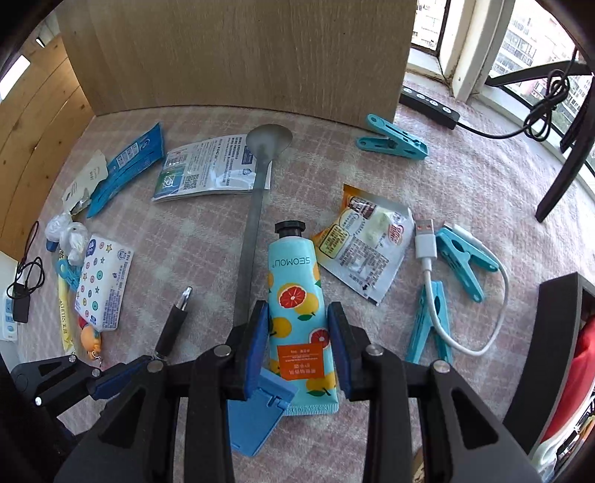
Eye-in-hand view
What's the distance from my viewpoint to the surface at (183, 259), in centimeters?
The surface at (183, 259) sits 15.3 cm from the camera.

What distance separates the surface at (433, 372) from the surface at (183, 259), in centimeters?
As the crow flies, the surface at (433, 372) to the surface at (183, 259) is 16.4 cm.

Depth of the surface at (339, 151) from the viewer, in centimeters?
The distance from the camera to the surface at (339, 151) comes out to 16.3 cm.

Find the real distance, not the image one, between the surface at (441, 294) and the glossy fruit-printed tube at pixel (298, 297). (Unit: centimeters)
The actual distance between the surface at (441, 294) and the glossy fruit-printed tube at pixel (298, 297) is close to 8.4 cm.

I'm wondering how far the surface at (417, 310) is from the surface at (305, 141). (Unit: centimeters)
Between the surface at (305, 141) and the surface at (417, 310), the distance is 14.7 cm.

